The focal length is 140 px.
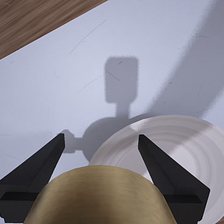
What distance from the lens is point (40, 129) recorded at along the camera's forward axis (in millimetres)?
153

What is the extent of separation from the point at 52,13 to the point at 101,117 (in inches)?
4.34

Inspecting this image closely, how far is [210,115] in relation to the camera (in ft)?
0.54

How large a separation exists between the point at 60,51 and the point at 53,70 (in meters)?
0.02

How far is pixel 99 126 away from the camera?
0.517 ft

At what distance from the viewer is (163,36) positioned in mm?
137

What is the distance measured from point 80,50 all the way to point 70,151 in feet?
0.37

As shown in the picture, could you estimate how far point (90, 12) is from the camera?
0.13 metres

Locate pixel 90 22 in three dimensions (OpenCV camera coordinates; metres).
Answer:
(-0.020, -0.083, 0.128)

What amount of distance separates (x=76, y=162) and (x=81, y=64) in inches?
4.52

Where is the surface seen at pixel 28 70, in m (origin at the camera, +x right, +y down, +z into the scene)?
(-0.085, -0.042, 0.135)

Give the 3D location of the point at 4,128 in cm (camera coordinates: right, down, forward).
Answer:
(-12.3, 1.9, 14.9)

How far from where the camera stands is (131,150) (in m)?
0.16

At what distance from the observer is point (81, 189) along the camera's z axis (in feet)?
0.15

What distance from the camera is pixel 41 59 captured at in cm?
13.3

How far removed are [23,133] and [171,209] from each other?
15.6 cm

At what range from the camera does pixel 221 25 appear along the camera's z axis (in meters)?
0.14
